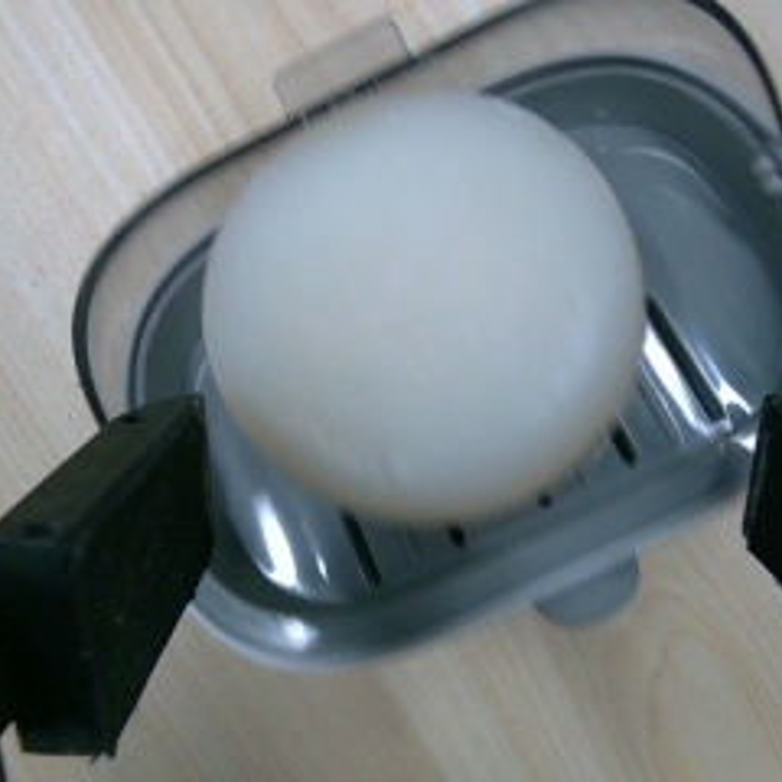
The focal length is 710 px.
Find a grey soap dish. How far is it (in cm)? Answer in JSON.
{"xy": [330, 588], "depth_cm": 13.5}
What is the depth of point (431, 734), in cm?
18.1
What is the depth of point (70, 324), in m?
0.167
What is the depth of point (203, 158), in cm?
16.3
